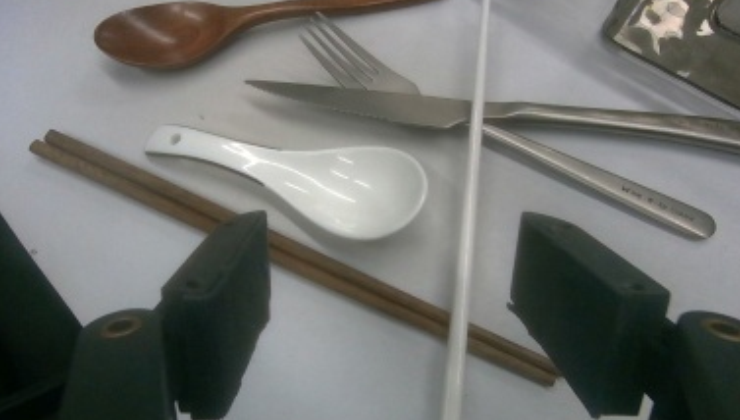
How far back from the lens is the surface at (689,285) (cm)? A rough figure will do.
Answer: 17
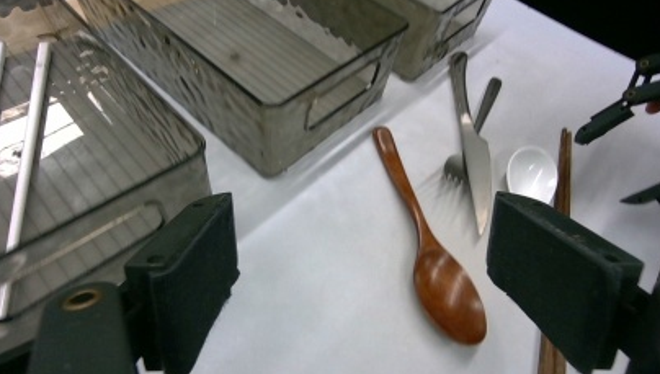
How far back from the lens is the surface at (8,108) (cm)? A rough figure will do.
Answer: 27
